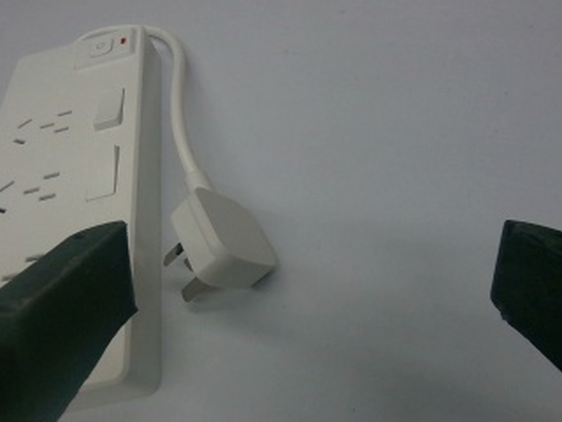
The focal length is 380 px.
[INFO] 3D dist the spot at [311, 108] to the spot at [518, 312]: 15.1 centimeters
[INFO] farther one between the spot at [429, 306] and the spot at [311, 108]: The spot at [311, 108]
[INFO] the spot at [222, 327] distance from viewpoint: 15.3 centimeters
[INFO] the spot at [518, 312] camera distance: 8.6 centimeters
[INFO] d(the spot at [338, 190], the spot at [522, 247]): 10.1 centimeters
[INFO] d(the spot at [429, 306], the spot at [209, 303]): 8.7 centimeters
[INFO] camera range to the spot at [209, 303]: 15.9 centimeters
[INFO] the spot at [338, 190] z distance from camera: 17.8 centimeters
